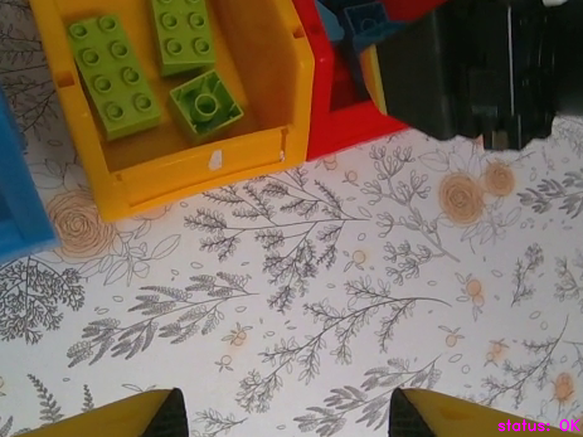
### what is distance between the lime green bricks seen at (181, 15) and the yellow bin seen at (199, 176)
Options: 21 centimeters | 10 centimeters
10 centimeters

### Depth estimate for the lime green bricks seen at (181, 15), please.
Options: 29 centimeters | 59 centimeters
29 centimeters

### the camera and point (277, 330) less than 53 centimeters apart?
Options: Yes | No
Yes

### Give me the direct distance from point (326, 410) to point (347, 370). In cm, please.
3 centimeters

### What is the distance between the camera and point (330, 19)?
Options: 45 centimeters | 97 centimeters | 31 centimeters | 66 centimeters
31 centimeters

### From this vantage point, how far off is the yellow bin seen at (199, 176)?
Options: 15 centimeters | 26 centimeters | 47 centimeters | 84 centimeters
26 centimeters

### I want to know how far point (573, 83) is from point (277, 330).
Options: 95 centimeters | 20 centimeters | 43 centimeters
20 centimeters

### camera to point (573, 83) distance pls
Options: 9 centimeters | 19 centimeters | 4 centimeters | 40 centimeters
19 centimeters

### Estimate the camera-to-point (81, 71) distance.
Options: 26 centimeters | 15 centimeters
26 centimeters

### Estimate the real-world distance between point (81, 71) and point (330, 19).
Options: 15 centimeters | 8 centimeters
15 centimeters

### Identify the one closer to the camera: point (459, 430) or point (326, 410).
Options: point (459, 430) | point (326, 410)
point (459, 430)

